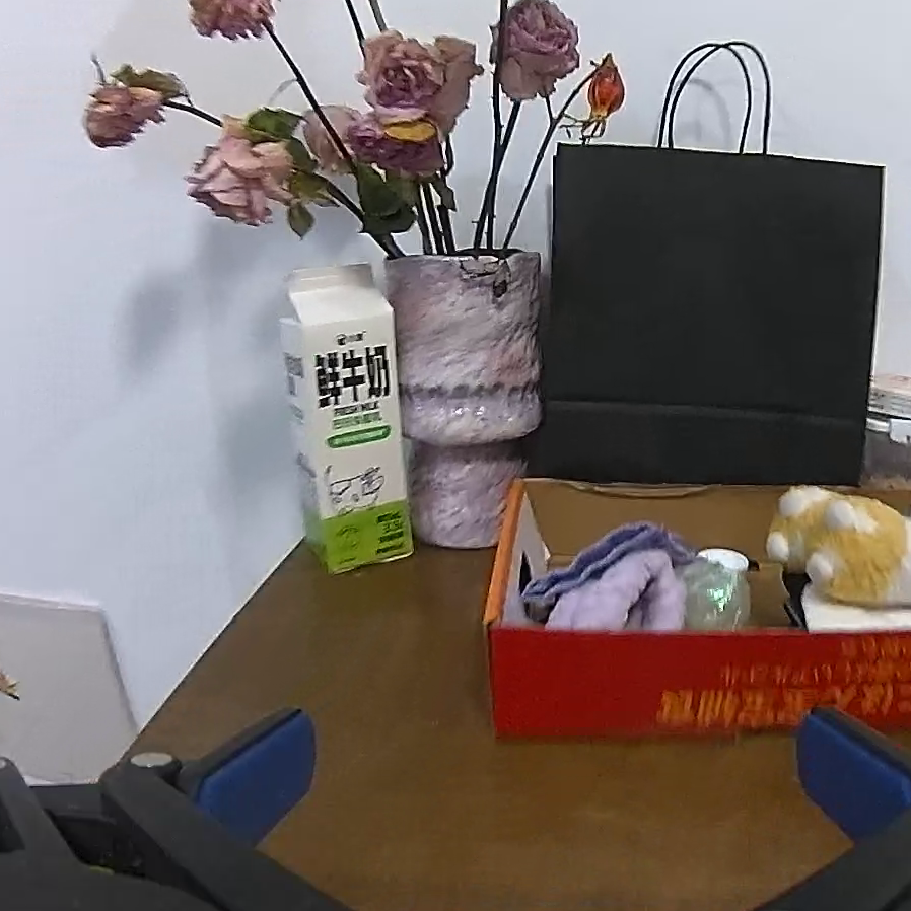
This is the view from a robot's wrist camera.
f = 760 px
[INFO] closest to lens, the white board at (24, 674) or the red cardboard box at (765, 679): red cardboard box
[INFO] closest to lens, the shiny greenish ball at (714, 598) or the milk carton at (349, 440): shiny greenish ball
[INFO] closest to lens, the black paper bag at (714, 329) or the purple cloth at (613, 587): purple cloth
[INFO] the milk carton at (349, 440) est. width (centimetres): 8.3
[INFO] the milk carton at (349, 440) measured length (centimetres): 23.8
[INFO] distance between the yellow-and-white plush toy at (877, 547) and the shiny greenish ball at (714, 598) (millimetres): 103
